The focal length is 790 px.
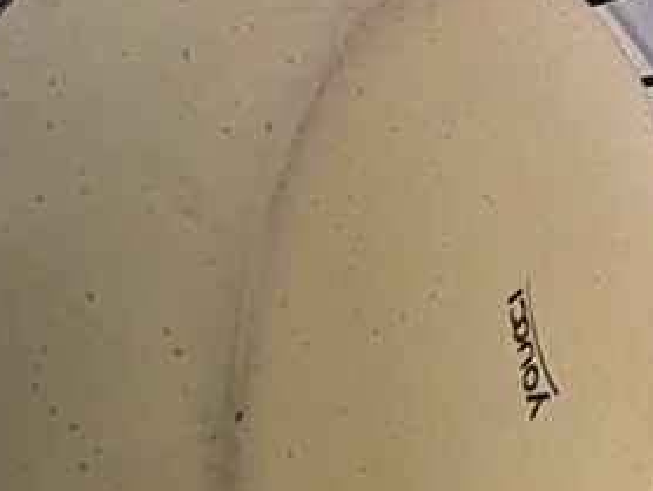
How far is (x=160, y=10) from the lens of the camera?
0.08 m

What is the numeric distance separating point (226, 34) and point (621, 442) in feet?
0.34

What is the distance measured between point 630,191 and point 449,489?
0.219 feet

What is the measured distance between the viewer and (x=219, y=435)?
0.258 feet

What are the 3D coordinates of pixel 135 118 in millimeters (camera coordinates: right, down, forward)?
(-19, -13, 78)

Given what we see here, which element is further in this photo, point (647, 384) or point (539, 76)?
point (647, 384)

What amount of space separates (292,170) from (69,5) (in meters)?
0.03

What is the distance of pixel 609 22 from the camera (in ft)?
0.96

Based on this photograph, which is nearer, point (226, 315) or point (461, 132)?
point (226, 315)

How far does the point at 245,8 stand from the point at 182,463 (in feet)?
0.16

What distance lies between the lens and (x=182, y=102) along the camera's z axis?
0.08 m

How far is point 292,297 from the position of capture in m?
0.08

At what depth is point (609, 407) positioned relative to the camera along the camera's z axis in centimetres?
13.4

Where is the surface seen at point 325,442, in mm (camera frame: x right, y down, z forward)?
(0, 22, 87)

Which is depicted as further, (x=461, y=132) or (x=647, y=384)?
(x=647, y=384)

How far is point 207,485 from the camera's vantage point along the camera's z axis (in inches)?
3.10

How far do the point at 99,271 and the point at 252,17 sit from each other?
0.106 feet

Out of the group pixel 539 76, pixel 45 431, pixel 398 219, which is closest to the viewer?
pixel 45 431

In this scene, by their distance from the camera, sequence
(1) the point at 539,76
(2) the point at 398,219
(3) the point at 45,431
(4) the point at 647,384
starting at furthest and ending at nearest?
(4) the point at 647,384 → (1) the point at 539,76 → (2) the point at 398,219 → (3) the point at 45,431

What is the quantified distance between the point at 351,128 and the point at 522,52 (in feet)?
0.13

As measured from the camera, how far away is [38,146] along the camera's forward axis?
76mm

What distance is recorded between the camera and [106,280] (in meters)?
0.08

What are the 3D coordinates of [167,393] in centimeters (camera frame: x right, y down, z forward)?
(-1.6, 1.5, 7.8)
